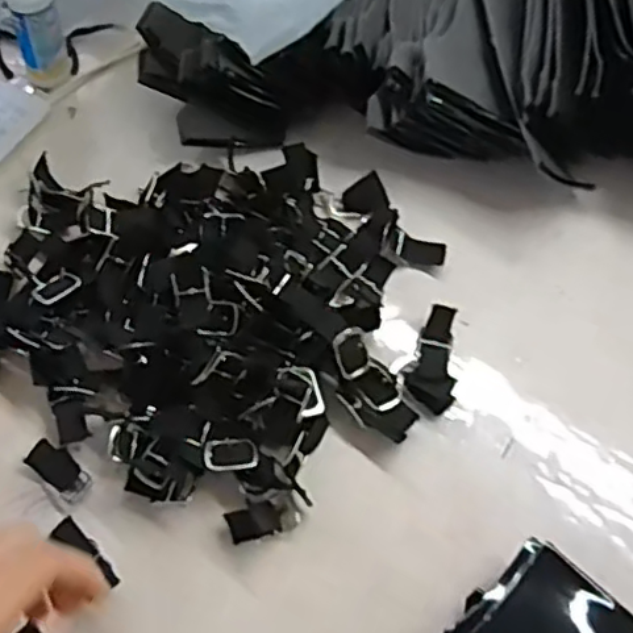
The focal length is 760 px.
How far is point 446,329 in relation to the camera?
435 millimetres

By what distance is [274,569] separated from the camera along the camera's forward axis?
365 mm

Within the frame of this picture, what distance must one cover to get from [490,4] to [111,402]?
33.9 centimetres

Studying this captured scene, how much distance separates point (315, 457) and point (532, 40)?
0.286 m

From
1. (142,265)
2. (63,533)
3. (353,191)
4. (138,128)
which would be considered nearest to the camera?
(63,533)

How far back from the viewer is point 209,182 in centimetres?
45.9

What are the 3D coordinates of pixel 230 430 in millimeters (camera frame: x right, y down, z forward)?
(-44, 57, 381)

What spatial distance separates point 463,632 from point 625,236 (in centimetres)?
26.4

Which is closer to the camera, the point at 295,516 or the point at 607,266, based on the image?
the point at 295,516

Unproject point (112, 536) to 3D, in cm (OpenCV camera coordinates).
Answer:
(-9.9, 10.6, 36.3)

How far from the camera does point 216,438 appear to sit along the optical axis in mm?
378

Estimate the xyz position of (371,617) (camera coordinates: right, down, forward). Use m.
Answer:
(0.023, 0.136, 0.359)

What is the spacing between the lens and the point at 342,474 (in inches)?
15.39

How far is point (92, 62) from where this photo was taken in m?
0.523

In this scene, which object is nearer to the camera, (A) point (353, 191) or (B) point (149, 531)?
(B) point (149, 531)

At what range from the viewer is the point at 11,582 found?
277 mm

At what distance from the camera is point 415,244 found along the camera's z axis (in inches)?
17.93

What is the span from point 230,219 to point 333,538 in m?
0.176

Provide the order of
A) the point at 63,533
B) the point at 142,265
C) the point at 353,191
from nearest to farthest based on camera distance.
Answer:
the point at 63,533, the point at 142,265, the point at 353,191

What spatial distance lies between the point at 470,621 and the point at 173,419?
0.161 m

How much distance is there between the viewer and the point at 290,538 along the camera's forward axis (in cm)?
37.2

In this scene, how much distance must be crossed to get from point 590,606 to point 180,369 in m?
0.214

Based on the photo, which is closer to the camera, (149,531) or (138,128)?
(149,531)
